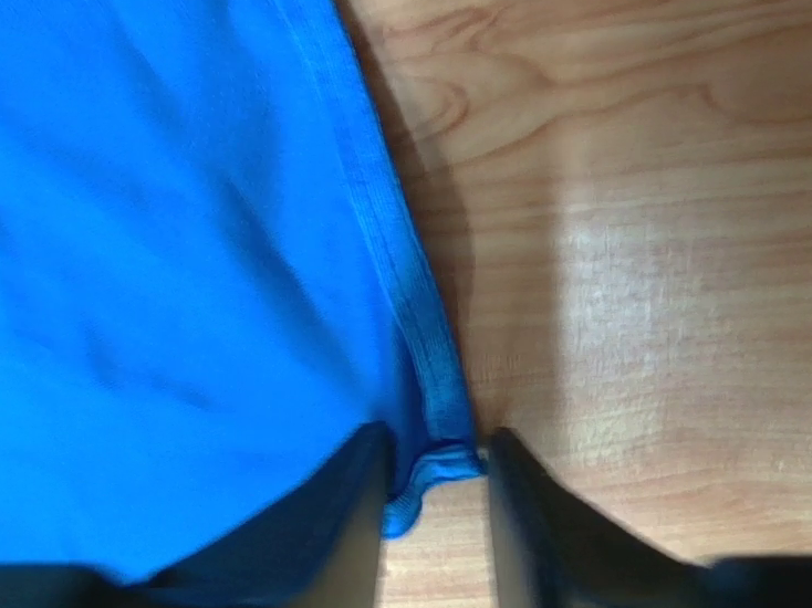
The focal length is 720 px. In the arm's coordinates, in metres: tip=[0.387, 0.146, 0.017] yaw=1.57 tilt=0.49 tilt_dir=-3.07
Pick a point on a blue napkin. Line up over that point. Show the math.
Blue napkin: pixel (92, 310)
Going straight down, the gripper lands at: (437, 443)
Error right in the image ≈ -0.069 m
Error up in the image ≈ 0.029 m
Image right, in the arm's axes = (cos(yaw), sin(yaw)) = (cos(1.57), sin(1.57)) = (0.001, 1.000)
Image up, in the arm's axes = (-sin(yaw), cos(yaw)) = (-1.000, 0.001)
Move = error right · image right + error up · image up = -0.069 · (0.001, 1.000) + 0.029 · (-1.000, 0.001) = (-0.029, -0.069) m
Goal = tip + move = (0.387, 0.146) + (-0.029, -0.069) = (0.358, 0.077) m
Distance to move = √((-0.029)² + (-0.069)²) = 0.075 m
Lined up before the move (within 0.02 m)? 0.075 ≥ 0.02, so no
